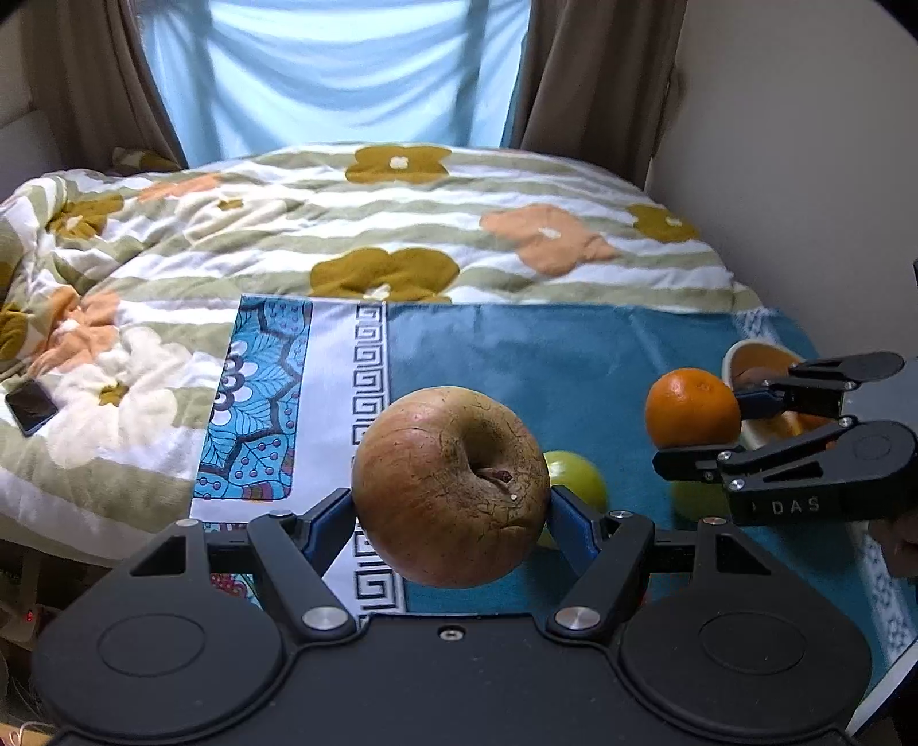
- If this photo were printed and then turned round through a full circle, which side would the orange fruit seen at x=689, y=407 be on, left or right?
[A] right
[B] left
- [A] right
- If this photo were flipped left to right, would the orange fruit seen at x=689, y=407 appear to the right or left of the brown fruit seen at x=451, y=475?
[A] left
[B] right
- [A] left
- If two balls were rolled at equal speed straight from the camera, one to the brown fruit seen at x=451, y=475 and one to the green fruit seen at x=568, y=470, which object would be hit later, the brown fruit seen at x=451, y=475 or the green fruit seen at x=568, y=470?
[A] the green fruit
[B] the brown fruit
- [A] the green fruit
